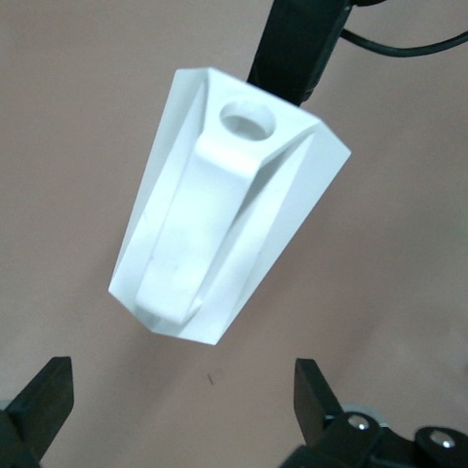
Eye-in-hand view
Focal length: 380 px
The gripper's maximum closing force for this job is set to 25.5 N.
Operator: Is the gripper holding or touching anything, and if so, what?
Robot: Nothing that can be seen.
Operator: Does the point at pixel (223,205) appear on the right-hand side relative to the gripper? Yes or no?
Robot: Yes
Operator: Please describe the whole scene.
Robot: A white, angular plastic-looking object with a round hole near one end sits over a plain brownish-beige surface. A black bar and a dark cable come in from the top, next to the white object. Black gripper parts show in the two lower corners, with silver screws on the right one.
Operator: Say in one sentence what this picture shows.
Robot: A white faceted object with a round hole is seen beside a black bar against a plain brownish background, with black gripper parts at the lower edge.
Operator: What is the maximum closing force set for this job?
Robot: The maximum closing force is 25.5 N.
